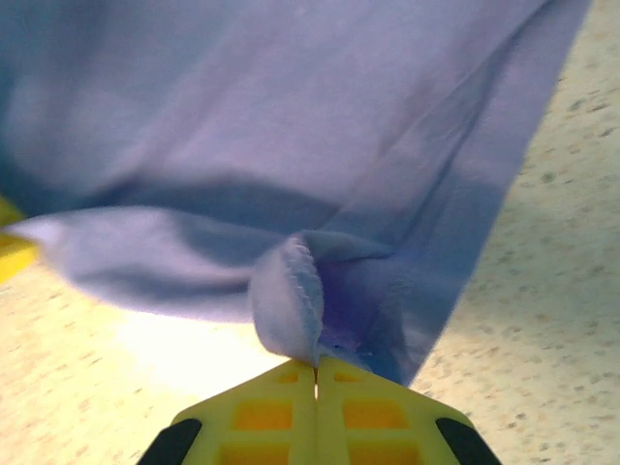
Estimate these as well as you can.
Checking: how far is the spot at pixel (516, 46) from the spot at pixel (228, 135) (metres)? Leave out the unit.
0.134
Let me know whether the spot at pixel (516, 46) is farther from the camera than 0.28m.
No.
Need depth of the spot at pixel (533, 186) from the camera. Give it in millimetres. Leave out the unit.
158
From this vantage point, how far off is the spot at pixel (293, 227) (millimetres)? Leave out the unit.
176
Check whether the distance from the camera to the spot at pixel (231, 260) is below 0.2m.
Yes.
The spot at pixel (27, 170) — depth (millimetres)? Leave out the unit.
202
